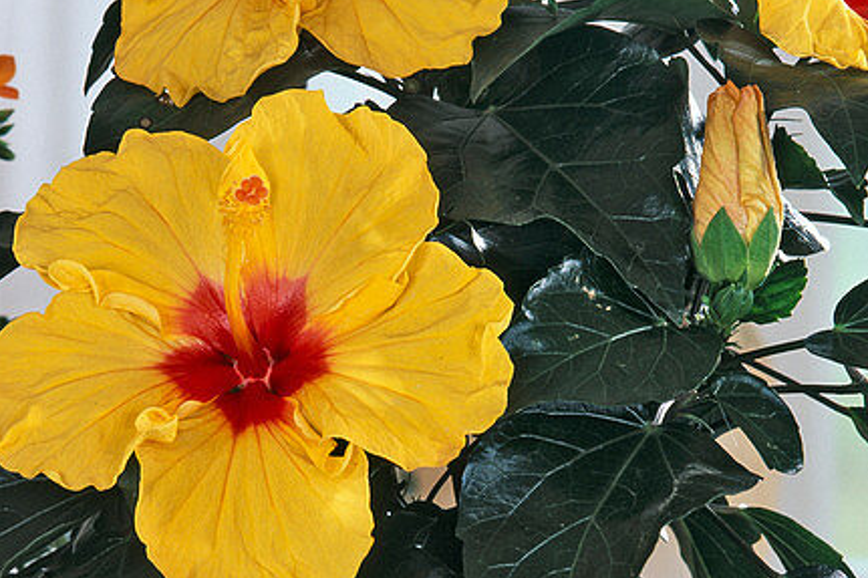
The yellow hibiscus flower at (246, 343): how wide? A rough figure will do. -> 12 cm
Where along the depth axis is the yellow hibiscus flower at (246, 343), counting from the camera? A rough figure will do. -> 89 cm
